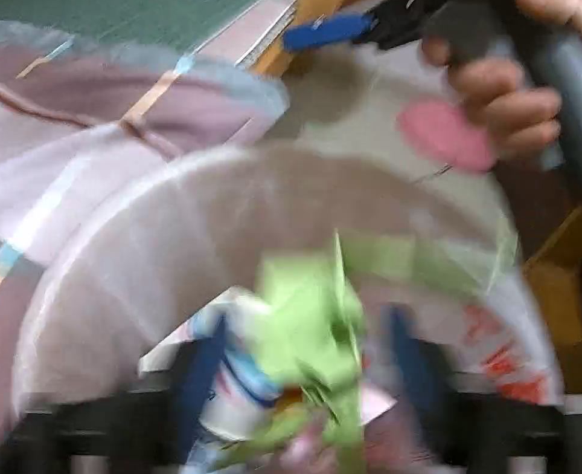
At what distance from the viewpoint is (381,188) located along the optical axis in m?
0.24

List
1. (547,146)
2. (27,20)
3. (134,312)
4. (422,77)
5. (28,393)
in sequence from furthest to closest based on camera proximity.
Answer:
1. (422,77)
2. (27,20)
3. (134,312)
4. (547,146)
5. (28,393)

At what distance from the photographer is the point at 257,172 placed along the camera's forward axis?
0.754 ft

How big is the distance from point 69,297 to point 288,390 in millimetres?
142

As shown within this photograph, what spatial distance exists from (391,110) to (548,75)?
4.023 ft

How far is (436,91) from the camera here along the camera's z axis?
55.11 inches

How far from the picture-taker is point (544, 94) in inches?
5.08

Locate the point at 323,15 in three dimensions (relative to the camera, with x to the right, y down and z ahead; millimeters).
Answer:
(71, -503, 736)

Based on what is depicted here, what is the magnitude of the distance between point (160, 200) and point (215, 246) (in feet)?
0.20

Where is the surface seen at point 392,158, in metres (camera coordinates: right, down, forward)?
(0.313, -0.241, 1.100)

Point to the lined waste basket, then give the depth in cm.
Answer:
(261,206), 24.8 cm

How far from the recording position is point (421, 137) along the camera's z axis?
1.18m

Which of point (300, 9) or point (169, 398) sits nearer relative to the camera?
point (169, 398)

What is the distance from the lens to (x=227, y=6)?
2.046ft

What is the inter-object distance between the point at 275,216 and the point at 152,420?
0.20m

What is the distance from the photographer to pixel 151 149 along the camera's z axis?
0.31 m

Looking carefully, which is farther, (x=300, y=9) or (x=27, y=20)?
(x=300, y=9)

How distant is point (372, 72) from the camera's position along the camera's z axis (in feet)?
4.52

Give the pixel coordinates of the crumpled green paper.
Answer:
[316,332]
